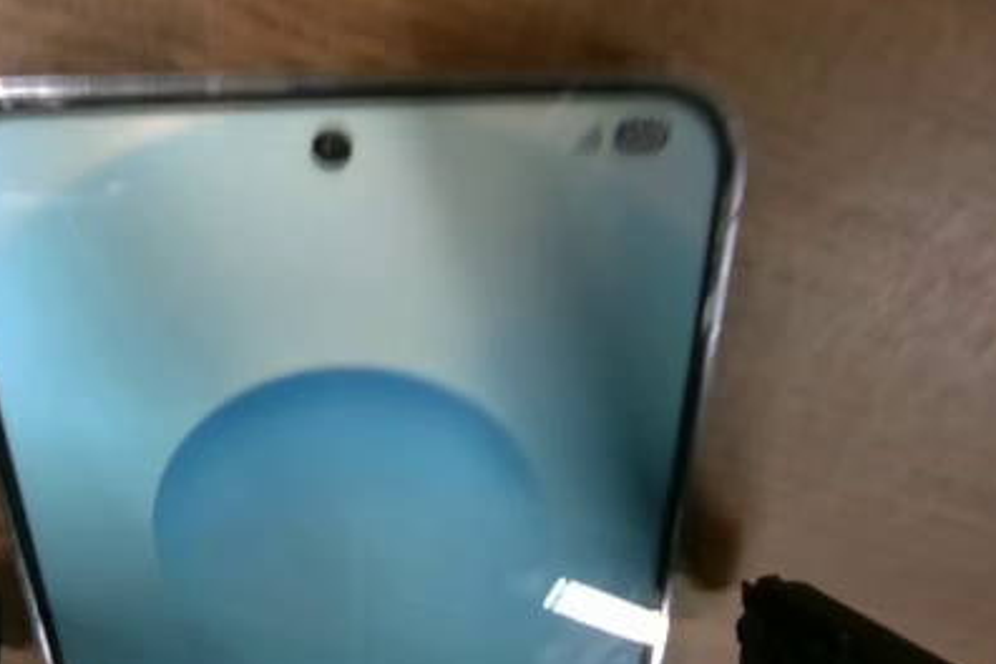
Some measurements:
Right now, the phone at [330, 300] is 4.0 centimetres from the gripper tips.
